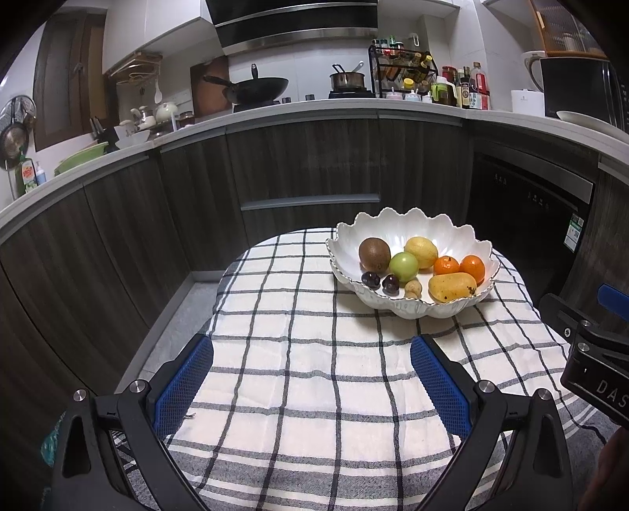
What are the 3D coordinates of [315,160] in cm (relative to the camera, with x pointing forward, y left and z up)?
(86.2, -1.5, 40.9)

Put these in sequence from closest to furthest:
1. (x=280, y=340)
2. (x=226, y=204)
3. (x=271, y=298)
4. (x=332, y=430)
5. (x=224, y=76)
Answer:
(x=332, y=430) < (x=280, y=340) < (x=271, y=298) < (x=226, y=204) < (x=224, y=76)

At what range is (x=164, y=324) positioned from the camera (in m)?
0.969

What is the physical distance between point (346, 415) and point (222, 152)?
3.189 ft

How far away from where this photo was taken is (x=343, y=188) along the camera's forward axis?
0.918 metres

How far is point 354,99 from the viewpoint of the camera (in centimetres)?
69.4

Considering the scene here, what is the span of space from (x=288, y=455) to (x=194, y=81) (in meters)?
1.768

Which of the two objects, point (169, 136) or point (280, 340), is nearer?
point (280, 340)

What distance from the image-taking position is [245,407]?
22.7 cm

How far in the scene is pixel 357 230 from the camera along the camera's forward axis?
1.484ft

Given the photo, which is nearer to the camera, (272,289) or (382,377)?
(382,377)

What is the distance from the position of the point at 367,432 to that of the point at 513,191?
0.779 meters

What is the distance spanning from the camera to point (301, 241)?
1.757 ft

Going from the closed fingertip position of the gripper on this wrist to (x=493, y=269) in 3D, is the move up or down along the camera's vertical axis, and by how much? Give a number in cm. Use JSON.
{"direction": "up", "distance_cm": 3.1}

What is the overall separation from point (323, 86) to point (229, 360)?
1432mm

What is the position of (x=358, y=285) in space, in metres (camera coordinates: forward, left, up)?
(0.288, -0.057, -0.022)

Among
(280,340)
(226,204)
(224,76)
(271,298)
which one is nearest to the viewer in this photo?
(280,340)

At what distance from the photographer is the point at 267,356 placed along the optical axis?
0.287 metres

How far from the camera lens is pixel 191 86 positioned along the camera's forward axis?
107.0 centimetres

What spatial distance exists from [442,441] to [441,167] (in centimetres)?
95.2

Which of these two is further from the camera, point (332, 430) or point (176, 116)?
point (176, 116)

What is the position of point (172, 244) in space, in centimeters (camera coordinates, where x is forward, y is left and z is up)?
(104.8, 68.5, 11.2)

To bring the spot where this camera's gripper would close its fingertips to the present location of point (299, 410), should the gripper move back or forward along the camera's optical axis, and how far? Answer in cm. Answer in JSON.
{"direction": "forward", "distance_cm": 9.2}

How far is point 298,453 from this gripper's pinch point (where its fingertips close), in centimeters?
15.2

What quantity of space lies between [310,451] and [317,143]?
0.907 meters

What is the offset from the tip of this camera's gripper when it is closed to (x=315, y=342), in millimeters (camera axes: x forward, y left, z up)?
(172, -5, -63)

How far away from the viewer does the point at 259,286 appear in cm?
41.1
